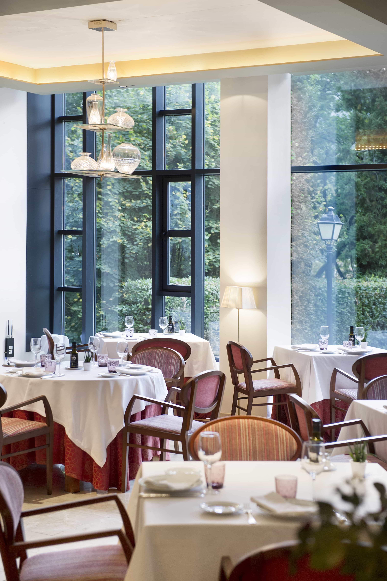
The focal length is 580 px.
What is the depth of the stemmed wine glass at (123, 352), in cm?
476.2
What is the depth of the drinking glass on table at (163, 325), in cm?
680.9
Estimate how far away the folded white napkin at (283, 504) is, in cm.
188.7
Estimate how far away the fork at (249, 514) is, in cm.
186.7
